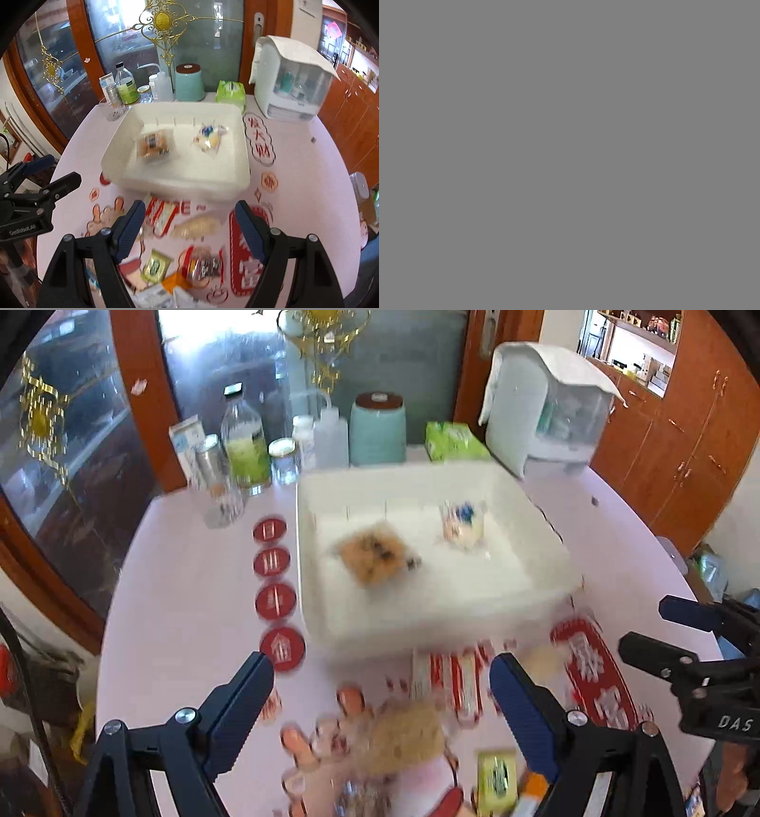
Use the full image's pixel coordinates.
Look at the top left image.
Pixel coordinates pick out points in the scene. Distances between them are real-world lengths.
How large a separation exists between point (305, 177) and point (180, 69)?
53.5cm

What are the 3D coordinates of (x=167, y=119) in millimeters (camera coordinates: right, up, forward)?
(-70, 135, 433)

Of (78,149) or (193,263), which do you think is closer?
(193,263)

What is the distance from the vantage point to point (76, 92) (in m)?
1.055

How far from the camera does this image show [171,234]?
10.93 inches

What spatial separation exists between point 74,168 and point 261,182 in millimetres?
587

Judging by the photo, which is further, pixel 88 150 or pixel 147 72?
pixel 147 72

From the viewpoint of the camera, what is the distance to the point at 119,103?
51.3cm

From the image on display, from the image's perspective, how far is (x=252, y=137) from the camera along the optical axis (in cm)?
41.0

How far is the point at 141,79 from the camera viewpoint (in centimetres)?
53.2

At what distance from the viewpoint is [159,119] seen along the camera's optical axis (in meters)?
0.434

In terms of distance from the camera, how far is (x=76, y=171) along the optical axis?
38.1 centimetres

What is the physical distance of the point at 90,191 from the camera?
341mm

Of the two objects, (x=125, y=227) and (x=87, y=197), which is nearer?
(x=125, y=227)

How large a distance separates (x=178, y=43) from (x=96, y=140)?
0.482 m

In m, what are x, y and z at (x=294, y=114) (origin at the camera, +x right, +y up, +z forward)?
(0.385, 0.180, 0.409)

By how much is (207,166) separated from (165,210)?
148 mm
